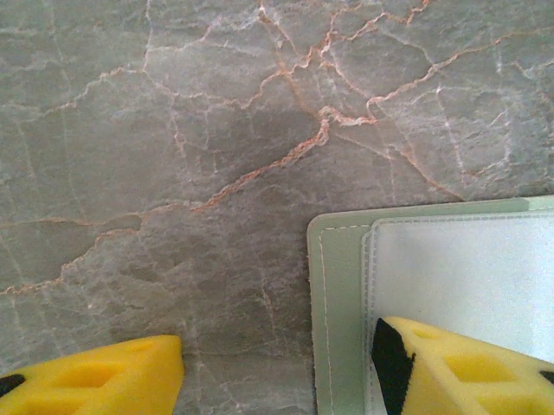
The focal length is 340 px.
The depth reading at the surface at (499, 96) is 0.09 m.
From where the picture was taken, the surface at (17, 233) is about 0.09 m away.
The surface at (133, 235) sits 0.09 m from the camera.
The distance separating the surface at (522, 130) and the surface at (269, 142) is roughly 0.07 m.
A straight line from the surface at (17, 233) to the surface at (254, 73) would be 0.07 m long.
